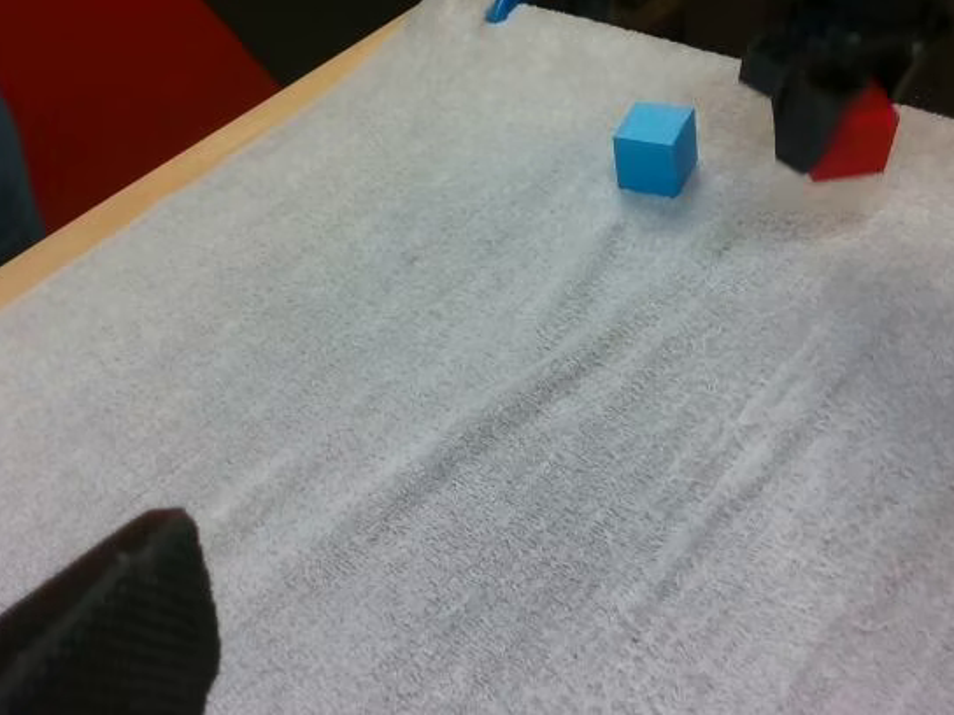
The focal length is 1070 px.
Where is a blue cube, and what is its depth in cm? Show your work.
Location: (656, 141)
Edges: (655, 104), (655, 193)
Size in the image = 193 − 104 = 89 px
Physical size ≈ 5.4 cm
Depth = focal length × physical size / size in the image = 1070 × 5.4 / 89 = 64.9 cm
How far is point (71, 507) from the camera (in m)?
0.503
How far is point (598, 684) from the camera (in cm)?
41.4
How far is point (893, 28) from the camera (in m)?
0.494
